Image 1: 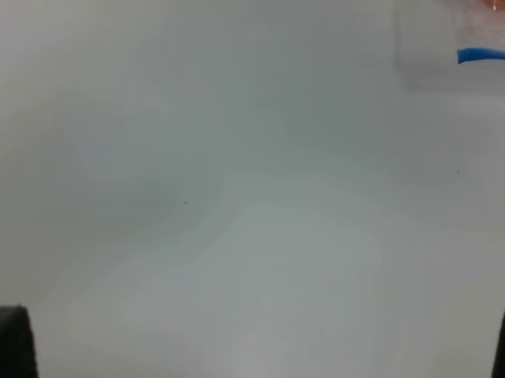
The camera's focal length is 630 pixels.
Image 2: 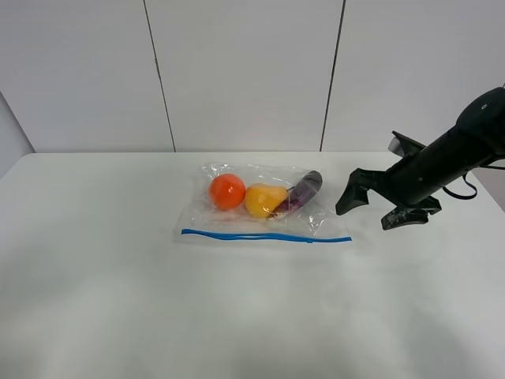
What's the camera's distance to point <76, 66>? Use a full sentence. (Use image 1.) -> Point <76, 66> appears at a camera distance of 50.7 cm.
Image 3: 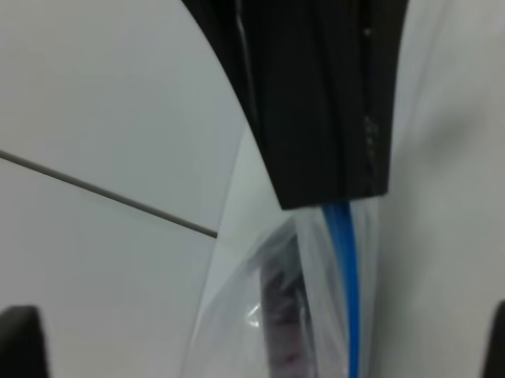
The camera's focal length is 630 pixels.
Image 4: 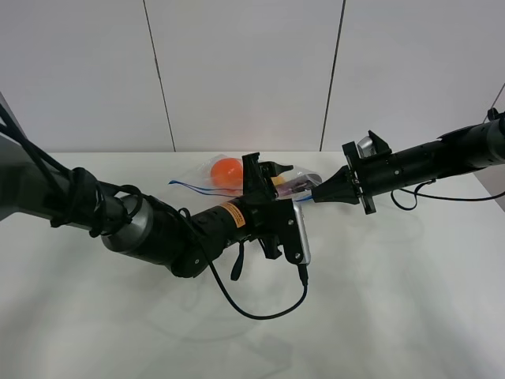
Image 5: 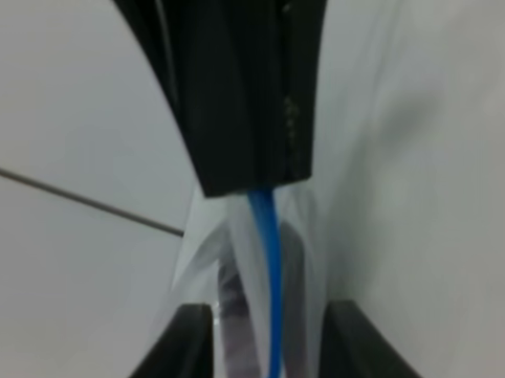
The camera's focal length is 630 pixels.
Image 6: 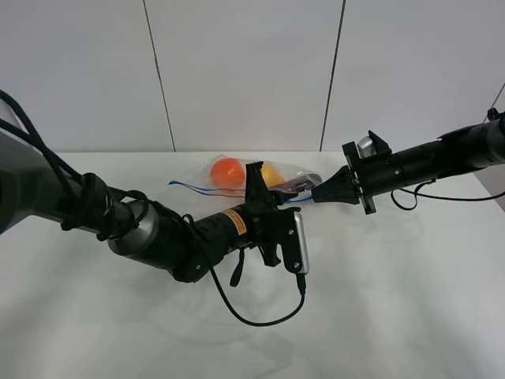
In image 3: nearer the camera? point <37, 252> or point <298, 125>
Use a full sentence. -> When point <37, 252> and point <298, 125> are compared by distance to the camera, the closer is point <298, 125>.
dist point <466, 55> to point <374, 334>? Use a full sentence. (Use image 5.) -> The 3D distance between point <466, 55> and point <374, 334> comes to 22.4 cm.
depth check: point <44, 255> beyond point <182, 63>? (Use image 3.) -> no
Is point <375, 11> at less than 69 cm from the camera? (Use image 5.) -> yes
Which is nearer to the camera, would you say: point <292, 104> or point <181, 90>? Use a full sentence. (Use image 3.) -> Comparing point <292, 104> with point <181, 90>, the nearer to the camera is point <292, 104>.
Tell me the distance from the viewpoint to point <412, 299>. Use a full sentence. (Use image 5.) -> The estimated depth of point <412, 299> from the camera is 27.1 cm.
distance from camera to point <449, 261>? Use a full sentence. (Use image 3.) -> From the lens, point <449, 261> is about 28.9 cm away.
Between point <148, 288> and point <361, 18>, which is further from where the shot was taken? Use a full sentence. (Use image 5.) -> In terms of distance to the camera, between point <361, 18> and point <148, 288> the larger belongs to point <148, 288>.
